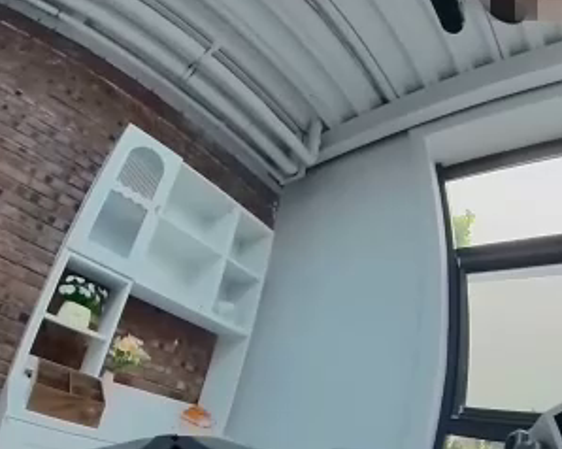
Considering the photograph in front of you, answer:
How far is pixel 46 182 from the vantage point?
105.9 cm

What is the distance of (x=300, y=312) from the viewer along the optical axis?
1.798 metres

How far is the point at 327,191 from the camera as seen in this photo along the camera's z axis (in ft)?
7.485

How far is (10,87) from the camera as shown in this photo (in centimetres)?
100.9

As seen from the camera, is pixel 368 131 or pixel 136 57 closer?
pixel 136 57

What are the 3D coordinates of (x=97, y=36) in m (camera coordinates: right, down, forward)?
(-0.935, -1.174, 1.360)

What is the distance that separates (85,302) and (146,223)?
41.5cm

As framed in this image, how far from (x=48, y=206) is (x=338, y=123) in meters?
2.111

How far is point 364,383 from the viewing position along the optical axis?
4.391 feet

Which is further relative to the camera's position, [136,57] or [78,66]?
[136,57]

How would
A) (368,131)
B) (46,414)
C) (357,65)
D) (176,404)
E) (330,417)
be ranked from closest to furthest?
(46,414)
(176,404)
(330,417)
(357,65)
(368,131)

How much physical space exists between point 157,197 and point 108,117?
2.335 feet

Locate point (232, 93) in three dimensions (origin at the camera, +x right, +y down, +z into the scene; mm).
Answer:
(-270, -871, 1887)

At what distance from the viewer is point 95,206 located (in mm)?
937

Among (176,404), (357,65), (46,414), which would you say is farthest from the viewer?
(357,65)

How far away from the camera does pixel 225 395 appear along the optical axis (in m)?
1.261

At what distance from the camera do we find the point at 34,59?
3.776 feet

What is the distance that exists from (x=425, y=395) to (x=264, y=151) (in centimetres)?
172.0

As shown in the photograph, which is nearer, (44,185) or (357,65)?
(44,185)

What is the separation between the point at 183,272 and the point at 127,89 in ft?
3.988

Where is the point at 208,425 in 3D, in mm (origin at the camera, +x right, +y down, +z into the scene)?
(-293, 969, 1134)

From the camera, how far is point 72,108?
4.162 feet

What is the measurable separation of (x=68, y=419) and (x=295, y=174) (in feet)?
6.983
